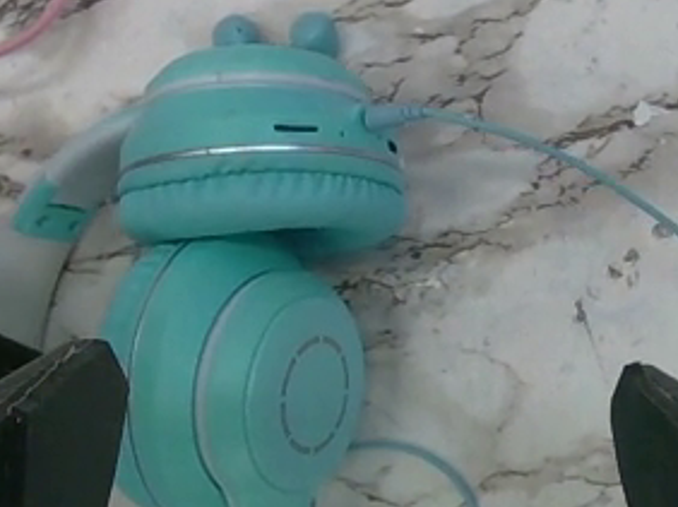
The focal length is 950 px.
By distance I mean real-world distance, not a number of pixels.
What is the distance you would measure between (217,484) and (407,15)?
16.8cm

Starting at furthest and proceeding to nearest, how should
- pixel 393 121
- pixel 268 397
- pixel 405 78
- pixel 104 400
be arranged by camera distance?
pixel 405 78, pixel 393 121, pixel 268 397, pixel 104 400

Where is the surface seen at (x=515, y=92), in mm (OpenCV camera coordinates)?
(58, -53, 307)

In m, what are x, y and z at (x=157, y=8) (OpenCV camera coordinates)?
(-0.067, -0.091, 0.355)

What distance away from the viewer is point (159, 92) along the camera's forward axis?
0.276m

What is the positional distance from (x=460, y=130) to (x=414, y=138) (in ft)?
0.051

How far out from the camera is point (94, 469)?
0.141 metres

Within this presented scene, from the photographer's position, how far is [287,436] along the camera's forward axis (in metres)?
0.257

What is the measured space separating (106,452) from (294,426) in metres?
0.115

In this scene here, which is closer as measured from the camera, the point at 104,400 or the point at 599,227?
the point at 104,400

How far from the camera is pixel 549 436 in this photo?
0.958ft

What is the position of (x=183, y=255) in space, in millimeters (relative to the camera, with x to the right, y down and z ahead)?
(-43, 1, 266)

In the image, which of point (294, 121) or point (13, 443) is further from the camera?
point (294, 121)

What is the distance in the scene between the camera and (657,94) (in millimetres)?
292

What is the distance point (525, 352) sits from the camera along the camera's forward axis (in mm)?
297

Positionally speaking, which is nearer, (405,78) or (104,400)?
(104,400)

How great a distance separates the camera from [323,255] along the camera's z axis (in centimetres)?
32.3

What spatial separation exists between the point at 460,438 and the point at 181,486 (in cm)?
9.3

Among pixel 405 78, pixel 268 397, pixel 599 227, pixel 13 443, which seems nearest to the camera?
pixel 13 443

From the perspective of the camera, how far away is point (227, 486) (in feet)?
0.826

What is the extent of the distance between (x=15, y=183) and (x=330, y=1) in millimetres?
140

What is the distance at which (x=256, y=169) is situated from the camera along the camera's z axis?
255 millimetres

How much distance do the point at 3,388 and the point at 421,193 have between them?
0.198 meters
